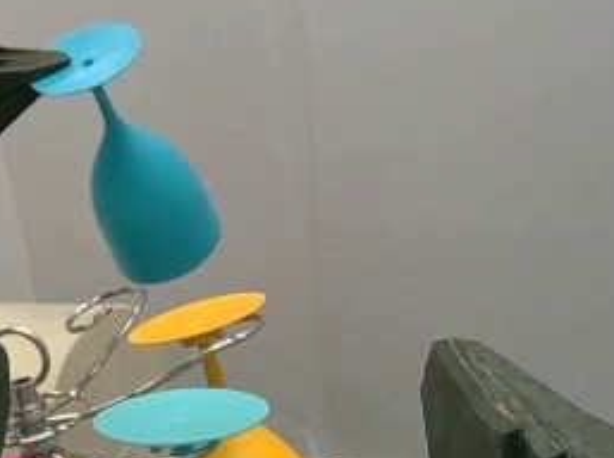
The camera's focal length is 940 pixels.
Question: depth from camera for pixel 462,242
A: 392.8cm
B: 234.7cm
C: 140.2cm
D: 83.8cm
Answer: D

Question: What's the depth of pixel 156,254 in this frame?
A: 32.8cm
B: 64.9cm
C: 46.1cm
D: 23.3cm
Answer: B

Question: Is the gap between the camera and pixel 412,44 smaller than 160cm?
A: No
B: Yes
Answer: B

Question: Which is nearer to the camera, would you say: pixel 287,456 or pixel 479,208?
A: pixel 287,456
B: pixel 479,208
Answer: A

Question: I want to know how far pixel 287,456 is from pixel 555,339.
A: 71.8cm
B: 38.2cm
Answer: B

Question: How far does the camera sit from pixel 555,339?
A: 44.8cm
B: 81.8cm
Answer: B

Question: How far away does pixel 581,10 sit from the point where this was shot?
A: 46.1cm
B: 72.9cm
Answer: B

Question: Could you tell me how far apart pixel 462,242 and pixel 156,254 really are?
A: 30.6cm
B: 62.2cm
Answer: A

